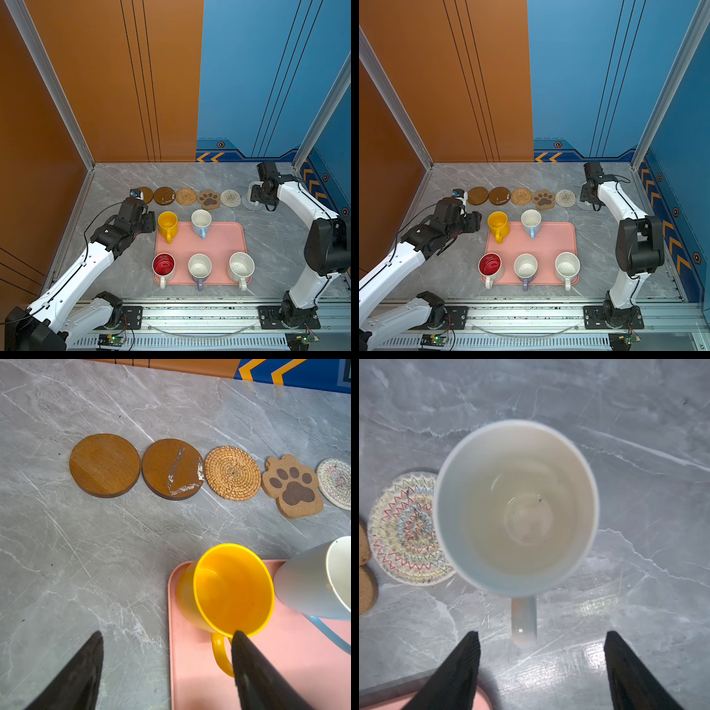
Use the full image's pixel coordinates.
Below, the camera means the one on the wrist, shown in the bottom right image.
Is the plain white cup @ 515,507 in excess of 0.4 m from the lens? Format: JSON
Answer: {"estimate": false}
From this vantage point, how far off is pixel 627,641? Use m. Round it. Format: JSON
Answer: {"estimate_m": 0.20}
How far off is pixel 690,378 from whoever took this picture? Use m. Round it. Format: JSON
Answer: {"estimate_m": 0.20}
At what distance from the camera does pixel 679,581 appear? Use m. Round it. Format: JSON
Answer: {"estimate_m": 0.20}
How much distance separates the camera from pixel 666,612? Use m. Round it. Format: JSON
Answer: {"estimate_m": 0.20}
